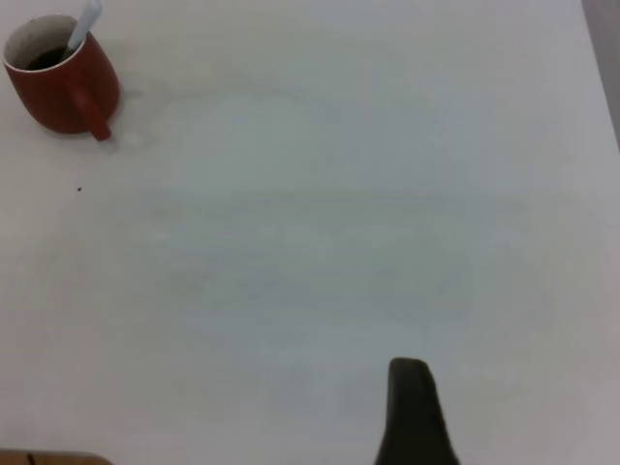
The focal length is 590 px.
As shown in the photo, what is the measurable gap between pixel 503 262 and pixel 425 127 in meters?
0.162

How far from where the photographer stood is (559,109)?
603 mm

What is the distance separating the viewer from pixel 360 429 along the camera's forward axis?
1.500 ft

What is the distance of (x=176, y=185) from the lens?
57.5 cm

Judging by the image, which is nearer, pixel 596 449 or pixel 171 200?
pixel 596 449

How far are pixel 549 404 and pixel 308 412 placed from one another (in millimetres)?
188

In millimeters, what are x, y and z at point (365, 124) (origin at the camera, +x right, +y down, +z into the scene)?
(62, -116, 603)

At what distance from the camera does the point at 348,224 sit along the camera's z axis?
21.53 inches

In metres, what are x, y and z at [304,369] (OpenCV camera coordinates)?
(0.000, 0.108, 0.482)

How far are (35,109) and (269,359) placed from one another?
0.333 m

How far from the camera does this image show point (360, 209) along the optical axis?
0.555 metres

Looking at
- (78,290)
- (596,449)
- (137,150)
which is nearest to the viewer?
(596,449)

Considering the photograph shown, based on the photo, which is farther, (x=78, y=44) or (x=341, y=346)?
(x=78, y=44)

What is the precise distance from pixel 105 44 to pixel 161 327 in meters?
0.355

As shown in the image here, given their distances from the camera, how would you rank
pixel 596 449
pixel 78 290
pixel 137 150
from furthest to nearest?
pixel 137 150 → pixel 78 290 → pixel 596 449

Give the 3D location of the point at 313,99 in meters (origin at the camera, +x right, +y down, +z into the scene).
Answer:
(0.009, -0.146, 0.622)

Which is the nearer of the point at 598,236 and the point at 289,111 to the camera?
the point at 598,236

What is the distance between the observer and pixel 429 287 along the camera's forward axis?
0.514 metres

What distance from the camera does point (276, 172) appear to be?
0.578m

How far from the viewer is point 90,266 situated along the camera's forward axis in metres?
0.535

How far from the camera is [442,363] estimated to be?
0.480 meters

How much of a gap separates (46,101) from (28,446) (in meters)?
0.307

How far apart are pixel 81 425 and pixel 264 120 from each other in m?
0.333
